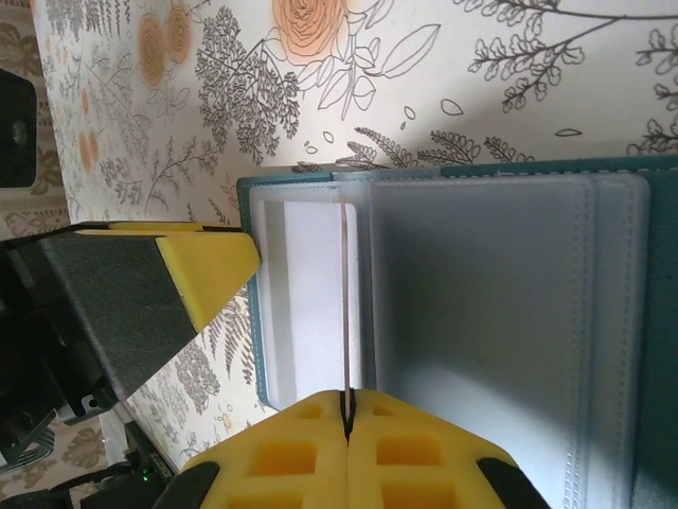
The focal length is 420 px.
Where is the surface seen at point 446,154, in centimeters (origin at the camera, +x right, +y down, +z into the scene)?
(2.7, -2.6, 10.8)

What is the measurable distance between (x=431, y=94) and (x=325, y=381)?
4.11 inches

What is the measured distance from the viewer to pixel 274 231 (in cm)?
16.1

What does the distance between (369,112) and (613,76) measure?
0.065 meters

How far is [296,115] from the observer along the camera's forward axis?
0.493ft

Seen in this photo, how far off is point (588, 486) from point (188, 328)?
122 millimetres

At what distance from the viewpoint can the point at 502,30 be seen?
91 mm

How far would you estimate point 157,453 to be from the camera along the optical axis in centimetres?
40.3

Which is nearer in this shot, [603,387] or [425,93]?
[603,387]

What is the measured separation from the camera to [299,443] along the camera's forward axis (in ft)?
0.233

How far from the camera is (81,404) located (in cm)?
14.2

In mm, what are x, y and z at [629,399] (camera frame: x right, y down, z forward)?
(58, 29, 83)

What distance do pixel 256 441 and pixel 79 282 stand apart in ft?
0.306

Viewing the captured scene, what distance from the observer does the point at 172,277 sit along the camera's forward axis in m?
0.137

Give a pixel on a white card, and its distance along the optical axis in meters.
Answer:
(313, 297), 0.152 meters

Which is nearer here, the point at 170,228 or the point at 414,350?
the point at 414,350

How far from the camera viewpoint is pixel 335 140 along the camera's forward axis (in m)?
0.137

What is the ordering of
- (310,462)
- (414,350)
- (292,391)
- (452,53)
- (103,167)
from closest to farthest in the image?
(310,462) < (452,53) < (414,350) < (292,391) < (103,167)
